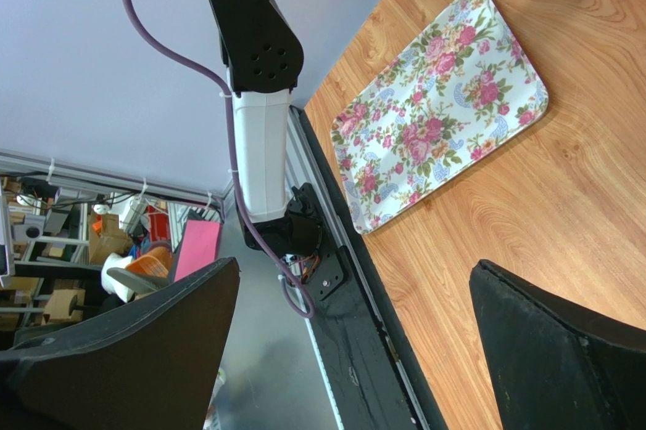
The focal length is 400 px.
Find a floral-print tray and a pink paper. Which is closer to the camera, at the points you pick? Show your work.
Floral-print tray: at (458, 95), depth ~ 49.0 cm
Pink paper: at (200, 235), depth ~ 97.8 cm
Compare the depths: 49.0 < 97.8
Closer: floral-print tray
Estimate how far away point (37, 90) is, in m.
0.62
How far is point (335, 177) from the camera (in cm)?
65.0
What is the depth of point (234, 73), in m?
0.34
